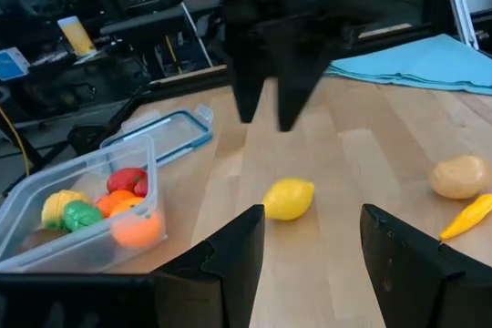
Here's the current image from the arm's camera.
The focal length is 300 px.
fingertip distance (the green toy vegetable) (centimeters) = 30.1
